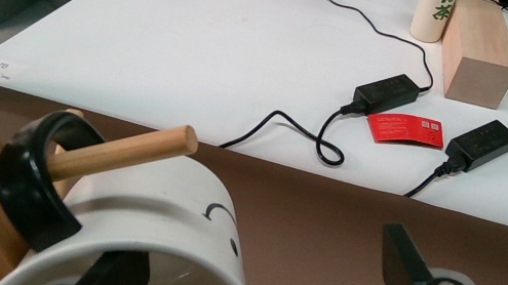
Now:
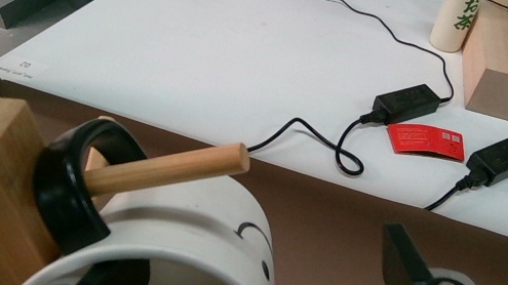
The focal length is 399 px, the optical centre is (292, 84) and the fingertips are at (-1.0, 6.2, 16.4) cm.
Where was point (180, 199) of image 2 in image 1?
[147, 187]
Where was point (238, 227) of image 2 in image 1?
[206, 208]
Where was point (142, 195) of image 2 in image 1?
[106, 184]
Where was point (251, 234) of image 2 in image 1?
[219, 214]
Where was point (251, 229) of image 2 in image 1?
[218, 209]
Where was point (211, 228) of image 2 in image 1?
[181, 215]
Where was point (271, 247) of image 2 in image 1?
[237, 225]
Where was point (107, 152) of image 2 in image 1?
[66, 144]
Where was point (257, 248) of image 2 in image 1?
[224, 228]
